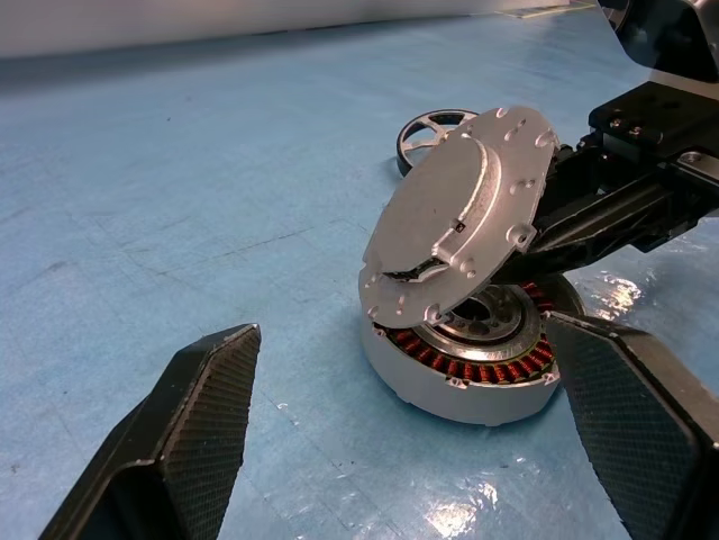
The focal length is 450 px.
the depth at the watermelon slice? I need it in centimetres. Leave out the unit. Not in the image.
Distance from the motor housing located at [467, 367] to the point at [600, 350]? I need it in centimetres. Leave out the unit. 8.3
